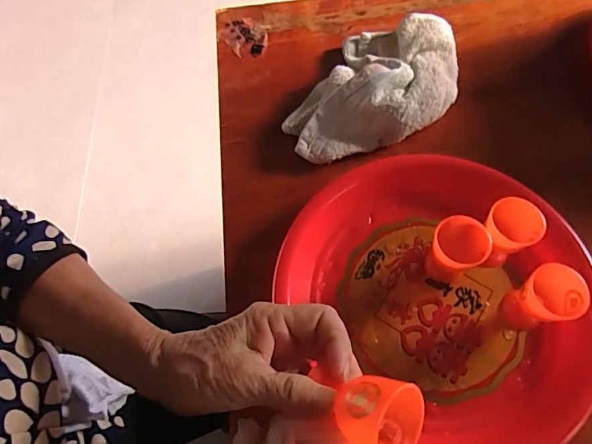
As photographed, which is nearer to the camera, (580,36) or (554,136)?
(554,136)

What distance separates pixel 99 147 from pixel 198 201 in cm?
28.2

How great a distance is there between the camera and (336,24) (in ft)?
1.77

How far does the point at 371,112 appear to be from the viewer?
1.441ft

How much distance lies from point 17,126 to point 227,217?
1.05 meters

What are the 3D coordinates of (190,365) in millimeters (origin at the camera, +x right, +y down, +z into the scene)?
(-61, 83, 264)

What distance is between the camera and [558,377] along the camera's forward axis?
0.36m

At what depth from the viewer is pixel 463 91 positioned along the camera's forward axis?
1.573 feet

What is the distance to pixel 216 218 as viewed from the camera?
103.6 centimetres

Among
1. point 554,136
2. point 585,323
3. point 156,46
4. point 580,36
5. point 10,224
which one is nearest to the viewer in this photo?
point 10,224

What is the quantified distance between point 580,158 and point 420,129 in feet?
0.50

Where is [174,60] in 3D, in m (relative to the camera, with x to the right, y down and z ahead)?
(-0.313, -0.415, 1.182)

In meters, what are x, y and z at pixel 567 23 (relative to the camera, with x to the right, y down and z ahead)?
(0.305, -0.224, 0.521)

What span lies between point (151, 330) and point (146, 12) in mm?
1175

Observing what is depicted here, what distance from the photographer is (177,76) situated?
1.17 meters

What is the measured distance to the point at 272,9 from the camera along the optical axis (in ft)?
1.82

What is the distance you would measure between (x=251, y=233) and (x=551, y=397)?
27.5cm

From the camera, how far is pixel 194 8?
1.24 meters

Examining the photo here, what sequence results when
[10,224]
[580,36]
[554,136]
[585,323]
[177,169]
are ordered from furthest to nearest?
1. [177,169]
2. [580,36]
3. [554,136]
4. [585,323]
5. [10,224]

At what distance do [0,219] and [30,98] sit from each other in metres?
1.11

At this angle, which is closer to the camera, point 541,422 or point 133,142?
point 541,422

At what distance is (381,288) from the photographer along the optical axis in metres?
0.40

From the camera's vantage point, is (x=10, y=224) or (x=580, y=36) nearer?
(x=10, y=224)
